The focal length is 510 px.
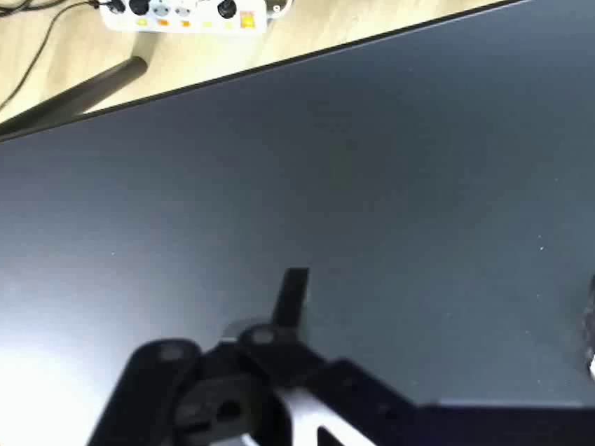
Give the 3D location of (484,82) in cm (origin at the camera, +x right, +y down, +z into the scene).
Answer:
(14.9, -11.2, 39.7)

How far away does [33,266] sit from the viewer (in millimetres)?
488

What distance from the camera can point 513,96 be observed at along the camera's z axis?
40.1cm

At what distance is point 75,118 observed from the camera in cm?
43.0

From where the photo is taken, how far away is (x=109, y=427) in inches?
3.52

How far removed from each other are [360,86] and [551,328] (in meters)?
0.313

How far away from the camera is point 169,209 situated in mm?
457

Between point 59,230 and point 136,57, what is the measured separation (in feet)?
3.089

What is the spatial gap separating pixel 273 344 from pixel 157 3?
1.282m

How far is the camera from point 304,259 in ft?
1.547

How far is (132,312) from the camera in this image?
1.656 feet

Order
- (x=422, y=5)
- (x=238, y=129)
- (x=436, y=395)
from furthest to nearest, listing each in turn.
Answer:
1. (x=422, y=5)
2. (x=436, y=395)
3. (x=238, y=129)

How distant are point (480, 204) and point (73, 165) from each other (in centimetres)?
34.5

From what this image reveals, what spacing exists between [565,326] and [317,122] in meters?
0.327

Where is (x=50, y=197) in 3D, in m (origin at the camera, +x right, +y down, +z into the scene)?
(-0.205, -0.021, 0.457)

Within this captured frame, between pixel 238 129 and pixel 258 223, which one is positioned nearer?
pixel 238 129

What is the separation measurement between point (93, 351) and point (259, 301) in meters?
0.175

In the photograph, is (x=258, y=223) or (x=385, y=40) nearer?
(x=385, y=40)

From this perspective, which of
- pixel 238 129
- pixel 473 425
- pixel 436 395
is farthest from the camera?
pixel 436 395

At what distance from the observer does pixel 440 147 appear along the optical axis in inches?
16.58

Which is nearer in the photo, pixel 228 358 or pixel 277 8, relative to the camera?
pixel 228 358

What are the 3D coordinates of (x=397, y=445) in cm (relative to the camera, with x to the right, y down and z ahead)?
(1.5, 3.3, 7.4)

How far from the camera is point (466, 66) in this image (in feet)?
1.288
